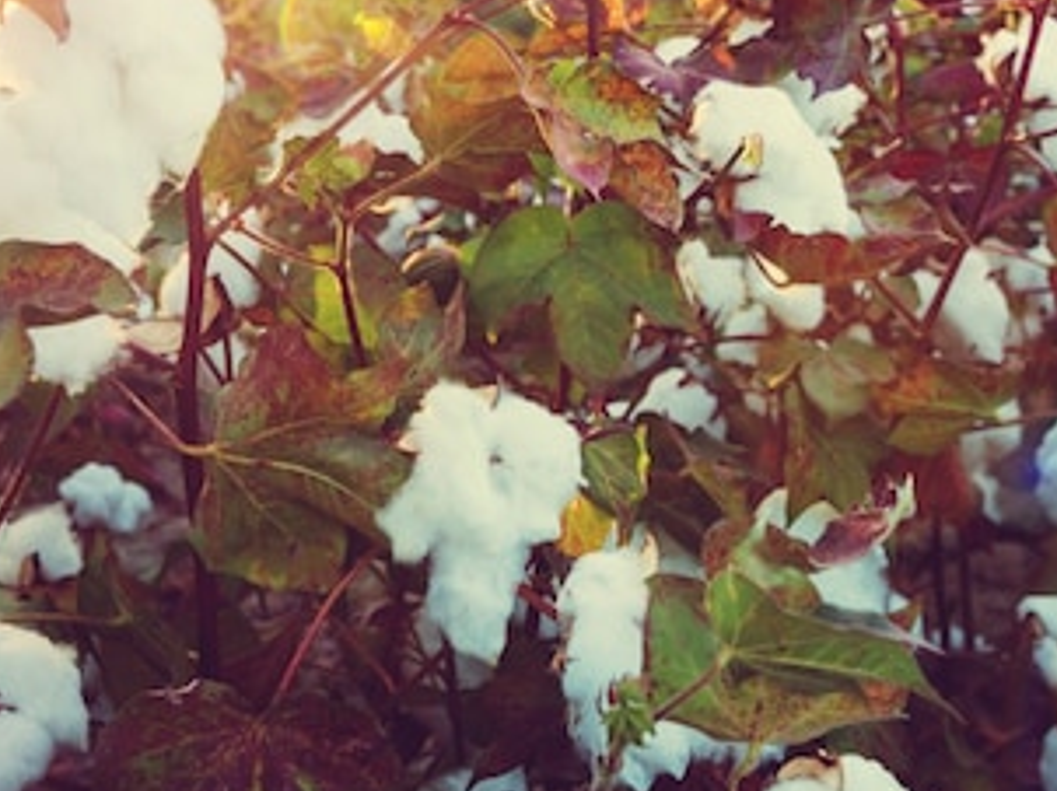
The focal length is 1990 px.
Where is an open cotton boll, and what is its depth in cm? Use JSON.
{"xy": [481, 505], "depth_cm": 62.5}
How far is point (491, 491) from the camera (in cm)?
63.5
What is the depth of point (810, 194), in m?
0.702
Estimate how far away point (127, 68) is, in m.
0.541
